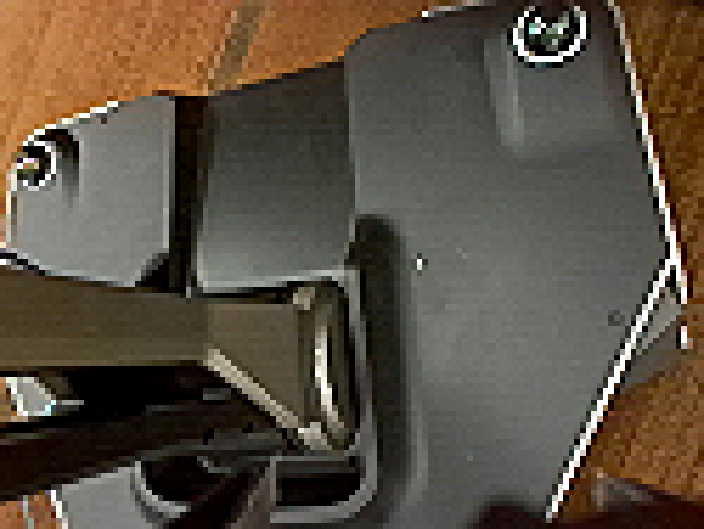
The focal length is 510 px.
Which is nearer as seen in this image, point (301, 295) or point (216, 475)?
point (301, 295)

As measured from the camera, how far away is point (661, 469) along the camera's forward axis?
1.925ft

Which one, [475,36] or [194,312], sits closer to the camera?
[194,312]

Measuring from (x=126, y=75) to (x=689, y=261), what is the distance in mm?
895

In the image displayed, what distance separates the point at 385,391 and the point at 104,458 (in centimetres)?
20.8

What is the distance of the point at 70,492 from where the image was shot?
46.4cm

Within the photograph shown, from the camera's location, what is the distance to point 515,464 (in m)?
0.354

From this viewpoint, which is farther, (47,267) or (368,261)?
(47,267)

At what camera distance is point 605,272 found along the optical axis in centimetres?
35.9

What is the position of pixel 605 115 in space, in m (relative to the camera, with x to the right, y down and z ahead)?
(0.190, -0.112, 0.379)

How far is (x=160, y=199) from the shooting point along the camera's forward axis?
505mm

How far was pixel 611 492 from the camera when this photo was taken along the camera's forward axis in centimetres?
11.4

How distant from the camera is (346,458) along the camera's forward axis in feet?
1.246

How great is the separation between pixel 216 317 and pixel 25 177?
16.45 inches

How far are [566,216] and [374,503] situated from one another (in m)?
0.251

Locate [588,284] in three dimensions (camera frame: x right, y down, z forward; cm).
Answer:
(16.9, 1.4, 36.1)

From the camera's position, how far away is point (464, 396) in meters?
0.368

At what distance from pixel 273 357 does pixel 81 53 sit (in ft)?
2.845

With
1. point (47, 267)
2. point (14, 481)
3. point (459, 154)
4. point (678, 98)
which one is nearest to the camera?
point (14, 481)

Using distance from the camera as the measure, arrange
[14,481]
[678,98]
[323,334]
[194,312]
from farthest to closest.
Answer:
[678,98] > [323,334] > [194,312] > [14,481]

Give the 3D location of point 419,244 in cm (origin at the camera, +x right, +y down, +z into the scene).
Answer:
(5.3, -1.6, 40.1)

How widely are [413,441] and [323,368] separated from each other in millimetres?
90

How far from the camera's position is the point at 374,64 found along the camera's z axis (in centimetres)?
45.0
